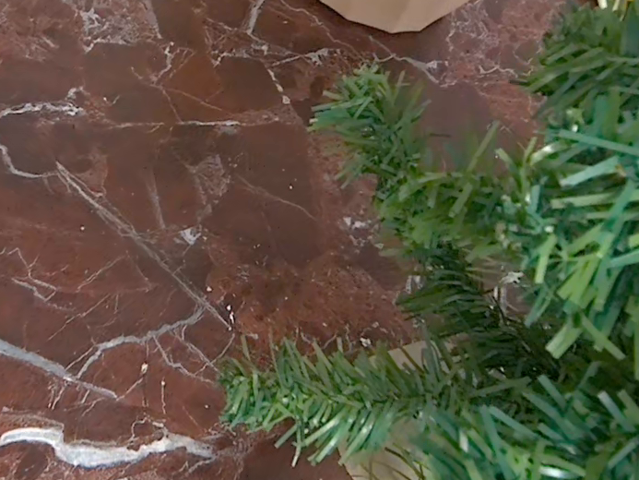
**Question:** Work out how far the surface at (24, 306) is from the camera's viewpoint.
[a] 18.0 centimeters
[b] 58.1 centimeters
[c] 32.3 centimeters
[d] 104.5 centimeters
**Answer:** [c] 32.3 centimeters

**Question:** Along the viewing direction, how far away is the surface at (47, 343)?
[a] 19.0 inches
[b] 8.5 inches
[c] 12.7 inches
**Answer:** [c] 12.7 inches

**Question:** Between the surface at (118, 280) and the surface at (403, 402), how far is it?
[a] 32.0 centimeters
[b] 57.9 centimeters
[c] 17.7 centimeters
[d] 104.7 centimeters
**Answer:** [c] 17.7 centimeters

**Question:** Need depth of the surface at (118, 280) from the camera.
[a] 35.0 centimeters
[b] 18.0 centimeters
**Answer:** [a] 35.0 centimeters

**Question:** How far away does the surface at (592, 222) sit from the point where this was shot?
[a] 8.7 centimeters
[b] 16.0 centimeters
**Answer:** [b] 16.0 centimeters

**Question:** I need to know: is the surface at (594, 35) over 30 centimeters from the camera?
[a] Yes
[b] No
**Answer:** [b] No

